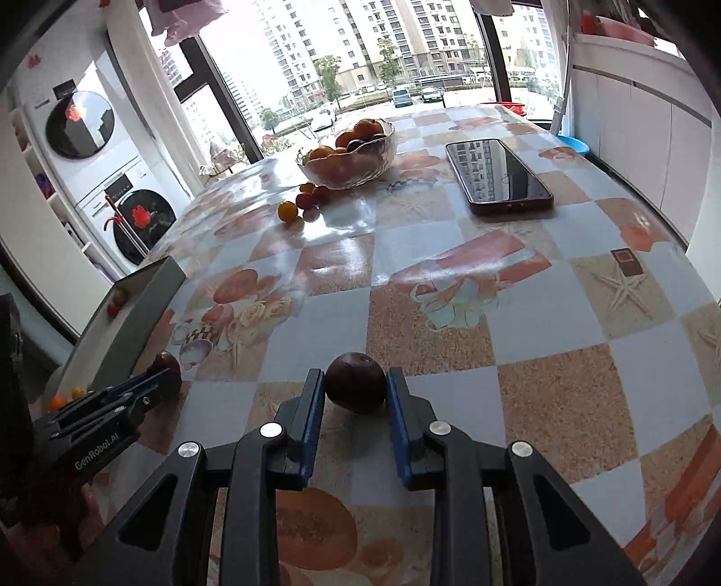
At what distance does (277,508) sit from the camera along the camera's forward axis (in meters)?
0.102

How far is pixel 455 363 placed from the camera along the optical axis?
0.125 m

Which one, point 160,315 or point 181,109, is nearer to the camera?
point 160,315

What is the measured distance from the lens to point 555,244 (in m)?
0.147

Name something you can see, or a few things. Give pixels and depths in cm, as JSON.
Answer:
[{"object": "box", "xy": [134, 315], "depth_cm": 22.4}]

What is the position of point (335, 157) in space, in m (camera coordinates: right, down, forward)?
(-0.018, -0.156, 0.257)

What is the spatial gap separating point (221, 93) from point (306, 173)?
1816 millimetres

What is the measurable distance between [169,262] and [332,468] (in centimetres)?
29.5

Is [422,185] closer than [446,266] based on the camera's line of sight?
No

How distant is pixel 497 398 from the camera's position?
0.107 metres

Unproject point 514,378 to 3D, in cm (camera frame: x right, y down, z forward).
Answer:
(7.4, 3.2, 10.9)

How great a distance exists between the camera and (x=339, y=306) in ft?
0.579

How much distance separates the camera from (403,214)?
0.224 meters

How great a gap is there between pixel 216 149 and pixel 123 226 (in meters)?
0.759

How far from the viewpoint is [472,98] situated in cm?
203.9

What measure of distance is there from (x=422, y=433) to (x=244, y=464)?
51 mm

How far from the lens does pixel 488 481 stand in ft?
0.197
